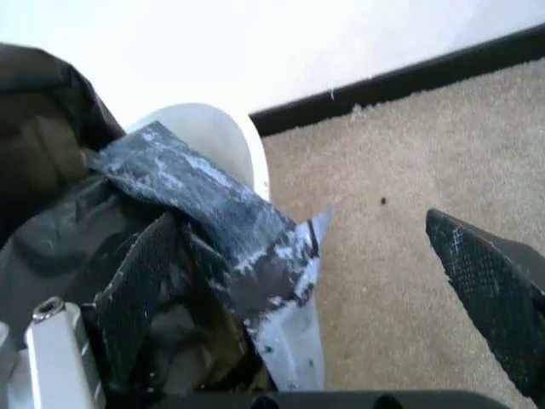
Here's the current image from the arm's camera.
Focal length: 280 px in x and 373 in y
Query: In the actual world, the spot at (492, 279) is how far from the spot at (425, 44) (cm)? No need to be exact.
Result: 52 cm
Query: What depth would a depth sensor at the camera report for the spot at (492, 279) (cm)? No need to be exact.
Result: 8 cm
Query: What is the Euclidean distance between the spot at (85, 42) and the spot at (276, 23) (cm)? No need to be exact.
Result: 36 cm
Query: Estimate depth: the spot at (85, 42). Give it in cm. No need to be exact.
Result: 52 cm
